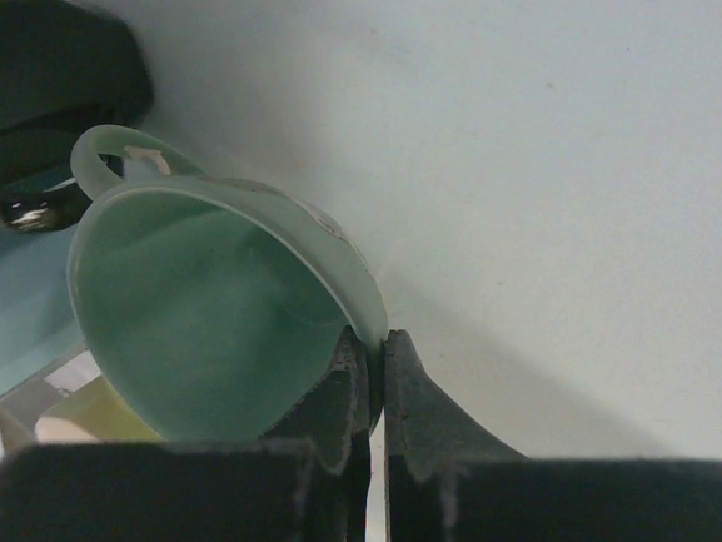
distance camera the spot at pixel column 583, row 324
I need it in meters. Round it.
0.20
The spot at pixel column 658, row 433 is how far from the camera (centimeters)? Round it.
21
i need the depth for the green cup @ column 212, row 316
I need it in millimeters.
179
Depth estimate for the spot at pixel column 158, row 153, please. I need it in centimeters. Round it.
17
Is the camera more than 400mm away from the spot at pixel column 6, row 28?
No.
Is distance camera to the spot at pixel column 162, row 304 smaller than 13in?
Yes.
